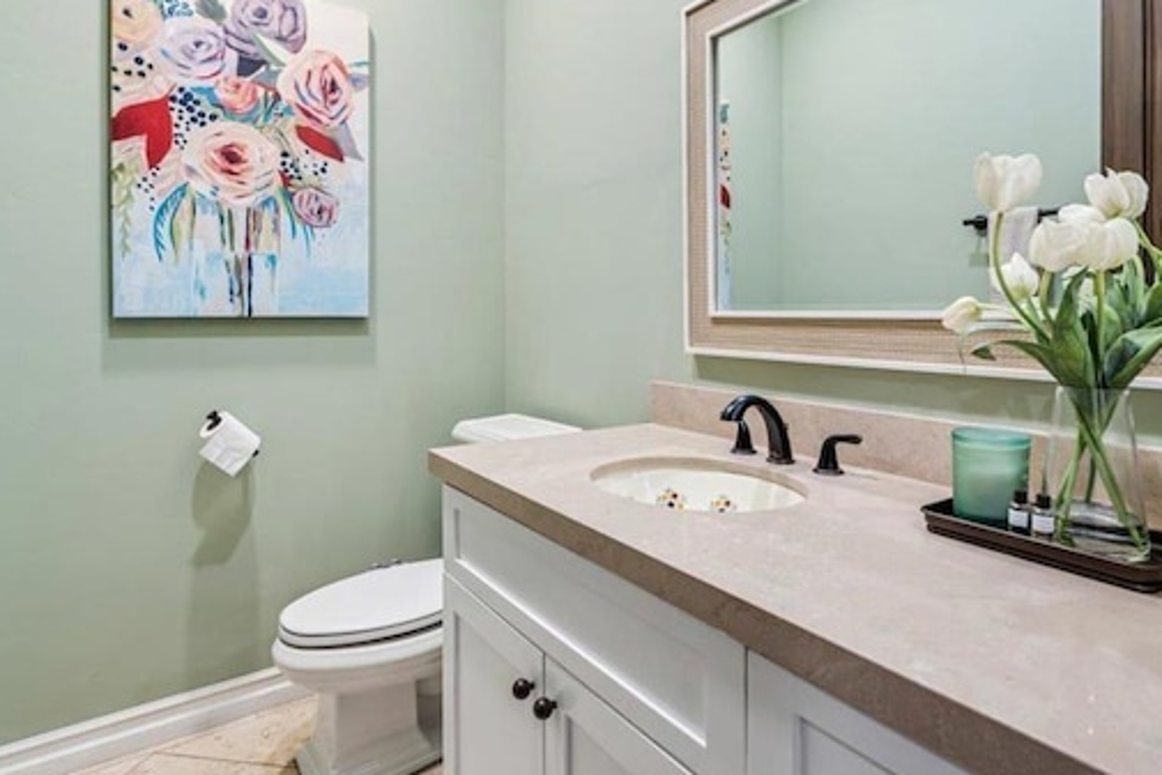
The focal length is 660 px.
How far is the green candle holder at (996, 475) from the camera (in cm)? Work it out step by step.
Opposite edges: (991, 427), (991, 524)
Actual span ≈ 11.5 cm
Span in the image = 524 - 427 = 97 px
Depth = focal length · actual span / span in the image = 660 · 11.5 / 97 = 78.2 cm
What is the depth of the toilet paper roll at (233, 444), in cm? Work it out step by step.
Opposite edges: (204, 420), (254, 457)
Actual span ≈ 16.0 cm
Span in the image = √((254 - 204)² + (457 - 420)²) = 62 px
Depth = focal length · actual span / span in the image = 660 · 16.0 / 62 = 170.3 cm
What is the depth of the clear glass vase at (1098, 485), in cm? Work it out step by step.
Opposite edges: (1082, 388), (1104, 556)
Actual span ≈ 17.9 cm
Span in the image = √((1104 - 1082)² + (556 - 388)²) = 169 px
Depth = focal length · actual span / span in the image = 660 · 17.9 / 169 = 69.9 cm
